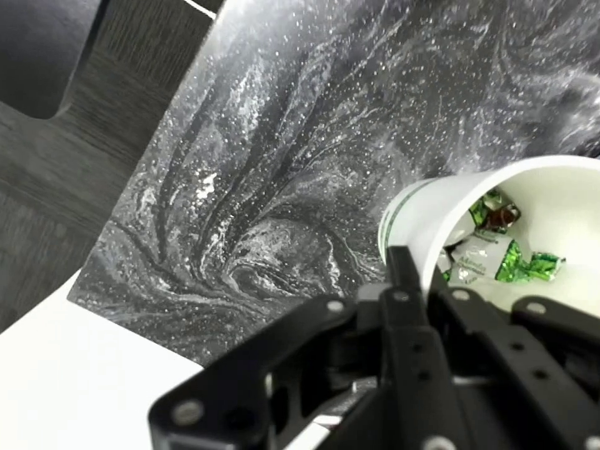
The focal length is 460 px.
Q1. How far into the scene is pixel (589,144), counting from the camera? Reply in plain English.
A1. Estimated at 34.5 cm.

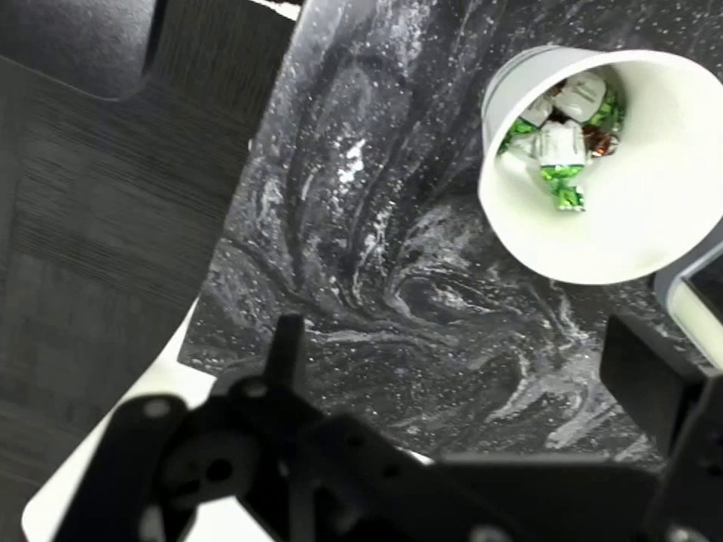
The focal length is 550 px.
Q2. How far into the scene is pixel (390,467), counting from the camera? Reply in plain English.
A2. Estimated at 8.6 cm.

